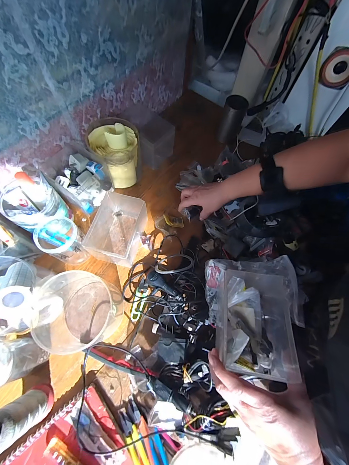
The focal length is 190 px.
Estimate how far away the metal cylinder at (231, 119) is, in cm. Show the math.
Endpoints: (239, 95), (226, 144)
Real span ≈ 15.5 cm
Apparent span = √((239 − 226)² + (144 − 95)²) = 51 px
Distance from the camera = focal length × real span ÷ apparent span = 190 × 15.5 ÷ 51 = 57.7 cm
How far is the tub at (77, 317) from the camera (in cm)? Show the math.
Endpoints: (31, 312), (123, 312)
Real span ≈ 18.5 cm
Apparent span = 123 − 31 = 92 px
Distance from the camera = focal length × real span ÷ apparent span = 190 × 18.5 ÷ 92 = 38.2 cm
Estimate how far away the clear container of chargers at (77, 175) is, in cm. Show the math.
Endpoints: (49, 158), (99, 206)
Real span ≈ 17.0 cm
Apparent span = √((99 − 49)² + (206 − 158)²) = 69 px
Distance from the camera = focal length × real span ÷ apparent span = 190 × 17.0 ÷ 69 = 46.8 cm
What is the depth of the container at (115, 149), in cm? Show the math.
Endpoints: (116, 118), (116, 189)
Real span ≈ 18.9 cm
Apparent span = 189 − 118 = 71 px
Distance from the camera = focal length × real span ÷ apparent span = 190 × 18.9 ÷ 71 = 50.6 cm
